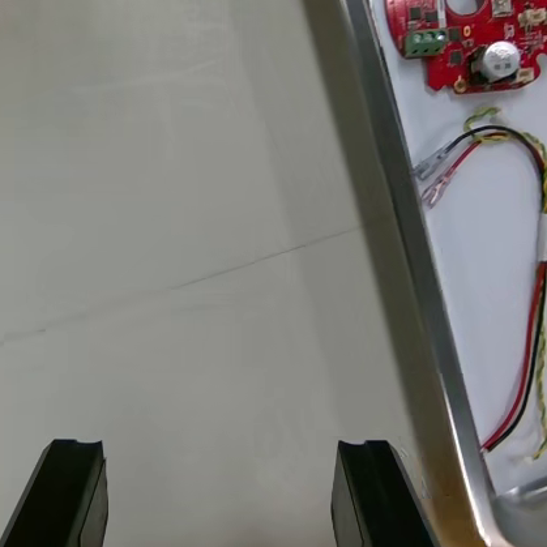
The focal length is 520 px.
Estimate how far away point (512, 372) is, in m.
0.25
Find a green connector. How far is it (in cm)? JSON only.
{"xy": [419, 42], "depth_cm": 23.7}
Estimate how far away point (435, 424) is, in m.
0.25
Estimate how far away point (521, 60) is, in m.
0.24
